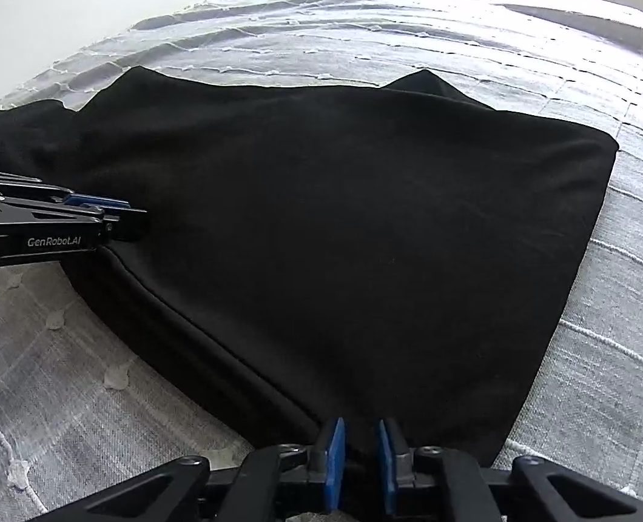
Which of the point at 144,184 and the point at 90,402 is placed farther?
the point at 144,184

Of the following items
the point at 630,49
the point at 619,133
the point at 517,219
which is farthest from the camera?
the point at 630,49

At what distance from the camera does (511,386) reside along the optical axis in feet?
0.535

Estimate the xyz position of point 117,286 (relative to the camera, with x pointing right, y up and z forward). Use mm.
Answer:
(-109, -10, 226)

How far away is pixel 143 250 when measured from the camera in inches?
9.28

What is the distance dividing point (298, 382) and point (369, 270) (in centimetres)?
6.2

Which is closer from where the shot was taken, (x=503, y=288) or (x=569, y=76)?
(x=503, y=288)

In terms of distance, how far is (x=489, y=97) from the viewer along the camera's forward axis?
38.8cm

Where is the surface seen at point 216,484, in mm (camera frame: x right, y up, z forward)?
(-22, -44, 83)

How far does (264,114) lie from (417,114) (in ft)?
0.354

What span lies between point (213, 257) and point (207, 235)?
18 mm

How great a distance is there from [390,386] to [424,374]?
14mm

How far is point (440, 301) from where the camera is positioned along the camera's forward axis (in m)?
0.190

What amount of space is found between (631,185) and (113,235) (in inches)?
13.72

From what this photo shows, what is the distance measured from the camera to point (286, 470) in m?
0.092

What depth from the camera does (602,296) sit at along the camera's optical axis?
0.211m

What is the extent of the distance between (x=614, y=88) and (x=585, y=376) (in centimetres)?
40.9

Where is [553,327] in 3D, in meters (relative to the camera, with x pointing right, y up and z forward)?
(0.108, -0.028, 0.192)

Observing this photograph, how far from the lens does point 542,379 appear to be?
18.0 cm

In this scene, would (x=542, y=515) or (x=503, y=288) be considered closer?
(x=542, y=515)

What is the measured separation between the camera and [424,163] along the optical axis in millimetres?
261

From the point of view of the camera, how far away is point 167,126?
0.336 m

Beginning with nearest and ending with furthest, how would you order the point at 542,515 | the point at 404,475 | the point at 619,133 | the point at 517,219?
the point at 542,515 → the point at 404,475 → the point at 517,219 → the point at 619,133
